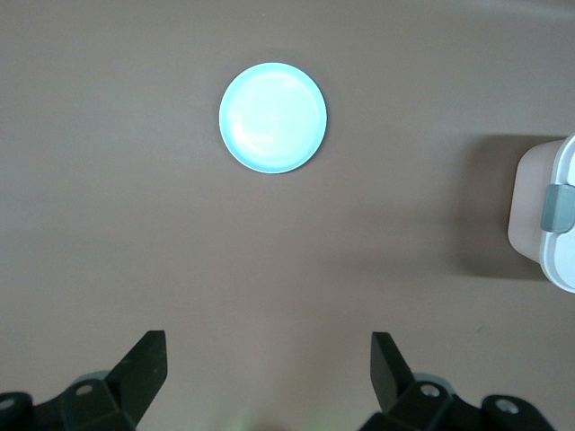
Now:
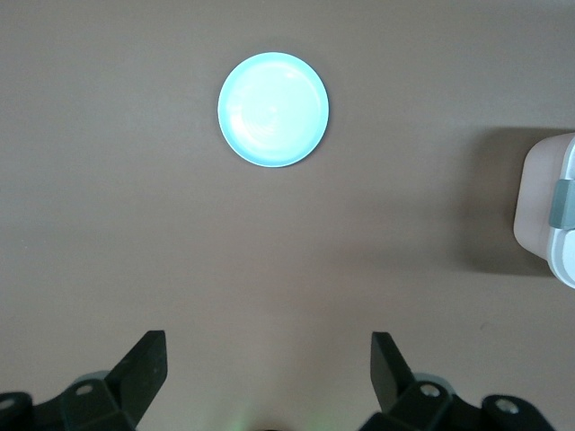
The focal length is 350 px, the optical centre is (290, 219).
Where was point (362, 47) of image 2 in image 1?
[359, 57]
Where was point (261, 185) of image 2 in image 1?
[261, 191]
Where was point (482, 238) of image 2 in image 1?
[477, 242]
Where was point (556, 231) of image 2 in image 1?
[548, 234]
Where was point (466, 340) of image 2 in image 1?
[463, 343]
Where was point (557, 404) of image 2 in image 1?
[554, 407]
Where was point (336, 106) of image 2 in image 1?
[334, 114]
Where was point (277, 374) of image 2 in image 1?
[276, 378]
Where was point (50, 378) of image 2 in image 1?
[52, 382]
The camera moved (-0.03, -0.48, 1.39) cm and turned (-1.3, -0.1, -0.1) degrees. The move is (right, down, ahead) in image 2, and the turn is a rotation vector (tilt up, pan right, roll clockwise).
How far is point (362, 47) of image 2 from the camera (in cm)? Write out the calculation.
In image 1: (359, 57)
Lens distortion: small
Without the rotation = (359, 57) rotated by (1.3, 0.1, 0.1) degrees = (361, 47)
Disparity in x = 361 - 362 = -1 px, too small to triangulate
Depth ≈ 57.2 cm
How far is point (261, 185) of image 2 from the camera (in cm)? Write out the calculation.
In image 1: (261, 191)
Lens distortion: small
Without the rotation = (261, 191) rotated by (1.3, 0.1, 0.1) degrees = (262, 183)
Disparity in y = 183 - 185 = -2 px, too small to triangulate
Depth ≈ 62.1 cm
